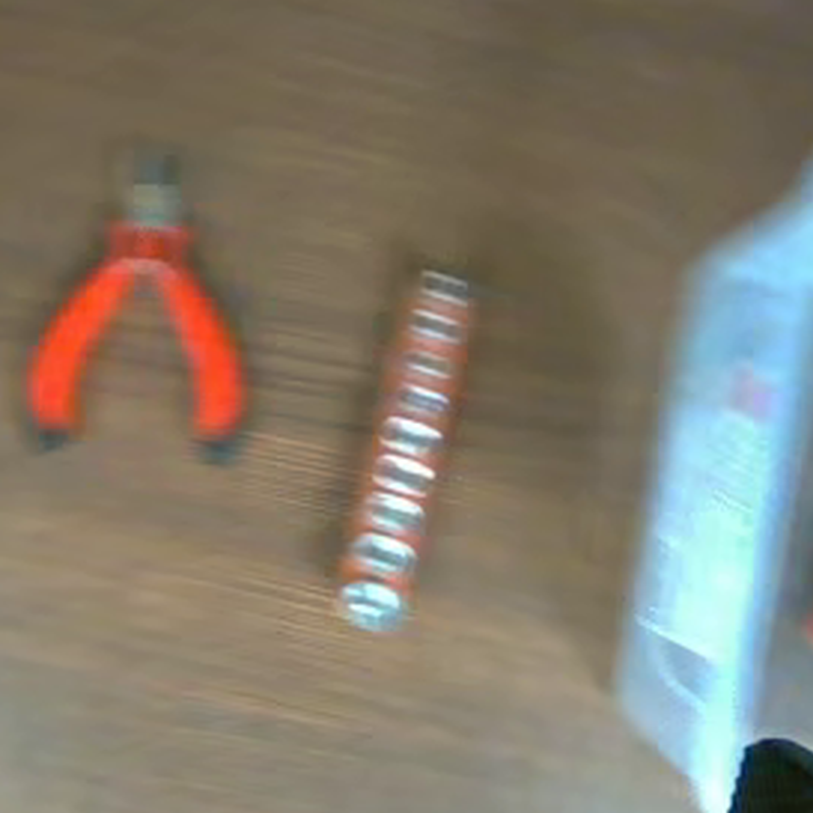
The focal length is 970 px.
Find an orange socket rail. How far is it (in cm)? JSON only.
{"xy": [427, 358], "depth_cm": 32.8}
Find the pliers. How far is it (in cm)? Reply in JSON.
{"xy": [147, 239], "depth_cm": 33.1}
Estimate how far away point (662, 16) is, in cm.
34.2
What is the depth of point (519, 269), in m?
0.338
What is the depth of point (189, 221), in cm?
33.7
